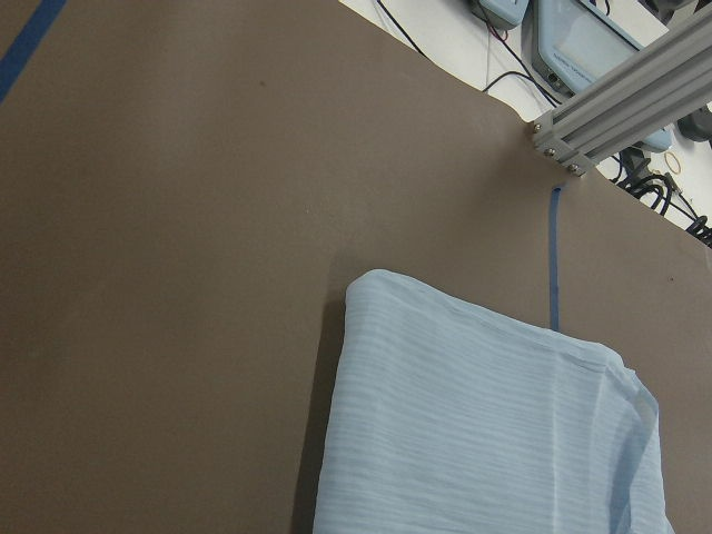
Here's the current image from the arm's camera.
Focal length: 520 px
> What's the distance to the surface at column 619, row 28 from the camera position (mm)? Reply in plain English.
The distance from the camera to the surface at column 619, row 28 is 876 millimeters.
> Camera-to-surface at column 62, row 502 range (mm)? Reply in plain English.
Measured from the camera, the surface at column 62, row 502 is 213 millimeters away.
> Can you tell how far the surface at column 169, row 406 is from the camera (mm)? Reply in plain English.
The surface at column 169, row 406 is at a depth of 247 millimeters.
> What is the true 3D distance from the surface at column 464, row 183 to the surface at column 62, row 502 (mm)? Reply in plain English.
From the surface at column 464, row 183 to the surface at column 62, row 502 it is 335 millimeters.
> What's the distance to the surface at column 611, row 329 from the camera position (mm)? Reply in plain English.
The z-distance from the camera to the surface at column 611, row 329 is 457 millimeters.
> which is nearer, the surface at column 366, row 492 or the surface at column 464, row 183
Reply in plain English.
Depth-wise, of the surface at column 366, row 492 and the surface at column 464, row 183, the nearer is the surface at column 366, row 492.
